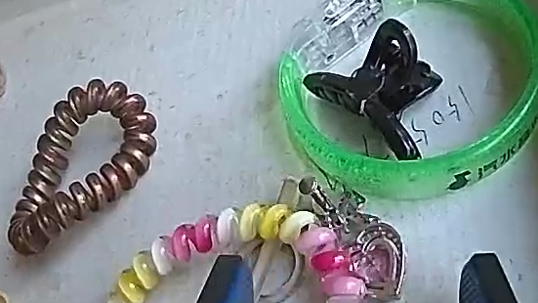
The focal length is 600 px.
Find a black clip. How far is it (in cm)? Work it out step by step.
Position in the image: (393, 77)
Edges: (362, 117), (416, 46)
Apparent span = √((416 - 362)² + (117 - 46)²) = 89 px
Real span ≈ 2.2 cm
Distance from the camera = focal length · real span / apparent span = 600 · 2.2 / 89 = 14.8 cm
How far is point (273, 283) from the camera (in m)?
0.147
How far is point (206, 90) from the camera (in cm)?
18.9
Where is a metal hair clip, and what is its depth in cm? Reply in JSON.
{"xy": [371, 240], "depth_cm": 13.8}
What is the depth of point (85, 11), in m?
0.230
